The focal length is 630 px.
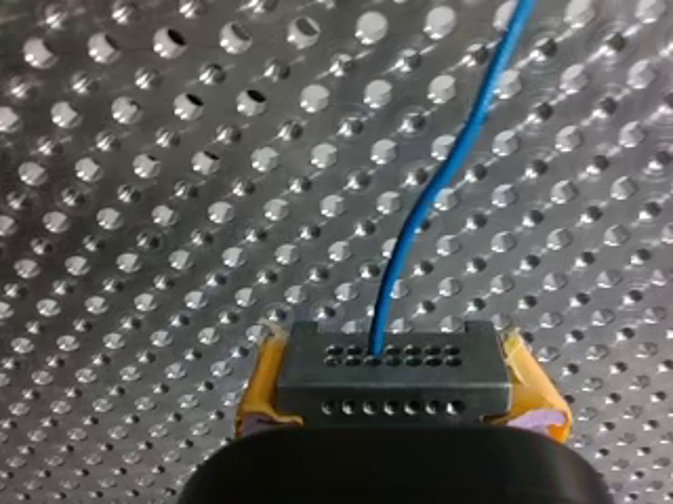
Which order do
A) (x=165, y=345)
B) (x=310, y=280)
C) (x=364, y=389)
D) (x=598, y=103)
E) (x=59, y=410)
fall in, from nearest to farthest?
(x=364, y=389) < (x=598, y=103) < (x=310, y=280) < (x=165, y=345) < (x=59, y=410)

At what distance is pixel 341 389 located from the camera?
0.108 m

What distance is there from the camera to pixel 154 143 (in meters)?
0.215

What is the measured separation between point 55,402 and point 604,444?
257 mm

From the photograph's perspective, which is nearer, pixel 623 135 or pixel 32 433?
pixel 623 135

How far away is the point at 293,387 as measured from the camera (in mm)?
109

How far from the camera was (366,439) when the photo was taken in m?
0.085

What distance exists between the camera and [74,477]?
33.4cm

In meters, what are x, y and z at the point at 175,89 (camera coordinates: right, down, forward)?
(-0.050, -0.051, 0.203)

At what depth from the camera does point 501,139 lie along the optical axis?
204mm

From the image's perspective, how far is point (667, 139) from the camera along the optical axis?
19.9 cm

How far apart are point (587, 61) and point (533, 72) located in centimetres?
1.6

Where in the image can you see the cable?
(427, 198)

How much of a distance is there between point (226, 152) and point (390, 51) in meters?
0.064

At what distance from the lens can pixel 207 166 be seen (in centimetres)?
21.9

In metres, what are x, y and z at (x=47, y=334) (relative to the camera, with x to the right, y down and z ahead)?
(-0.120, 0.035, 0.272)

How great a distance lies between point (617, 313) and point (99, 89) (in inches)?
8.00
